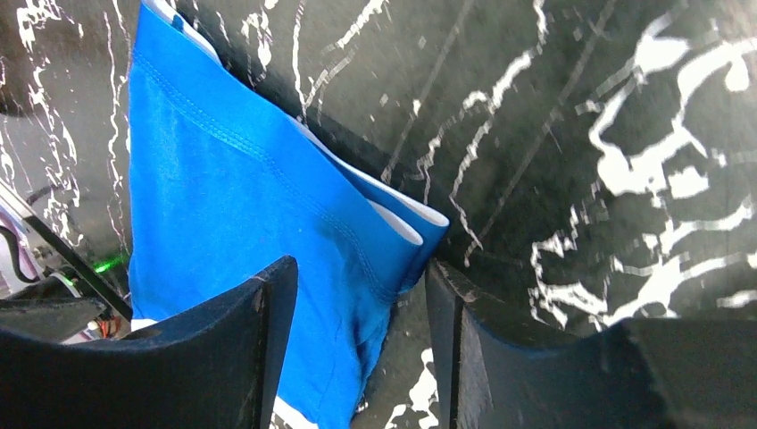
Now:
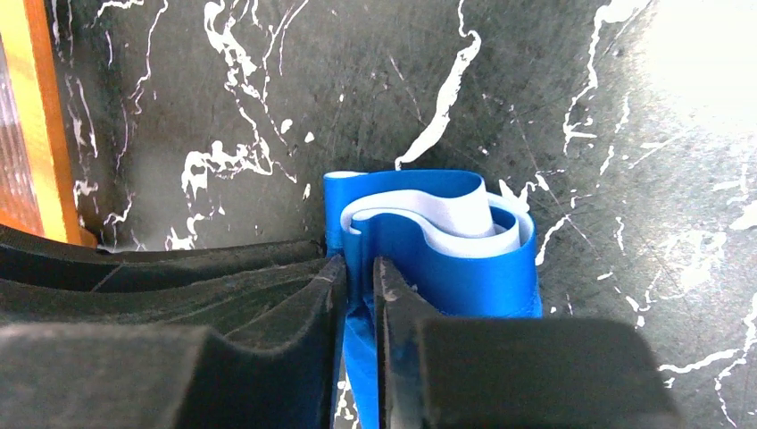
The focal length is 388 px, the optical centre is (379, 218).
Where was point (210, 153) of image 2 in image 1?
[26, 7]
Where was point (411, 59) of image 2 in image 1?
out of view
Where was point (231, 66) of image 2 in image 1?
out of view
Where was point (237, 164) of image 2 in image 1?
[42, 13]
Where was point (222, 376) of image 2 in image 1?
on the gripper
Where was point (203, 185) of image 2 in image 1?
[32, 38]
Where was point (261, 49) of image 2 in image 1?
out of view
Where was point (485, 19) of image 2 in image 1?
out of view
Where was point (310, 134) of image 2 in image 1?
out of view
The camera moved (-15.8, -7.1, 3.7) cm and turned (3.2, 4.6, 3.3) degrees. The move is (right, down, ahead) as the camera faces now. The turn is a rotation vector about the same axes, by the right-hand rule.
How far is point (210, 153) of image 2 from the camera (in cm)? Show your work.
In image 1: (26, 7)
Lens distortion: small
Without the rotation = (26, 7) rotated by (-3.2, -4.6, -3.3) degrees = (-36, 41)
Parallax in x = -36 - 210 = -246 px
Pixels from centre = -36 - 379 = -415 px
Depth = (focal length * move right - pixels from centre * move ahead) / parallax = (388 * (-15.8) - (-415) * 3.7) / (-246) = (-6130.4 - (-1535.5)) / (-246) = -4594.9 / (-246) = 18.7 cm
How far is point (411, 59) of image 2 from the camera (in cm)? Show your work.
In image 1: out of view, so can't triangulate
Depth ~ 12.7 cm
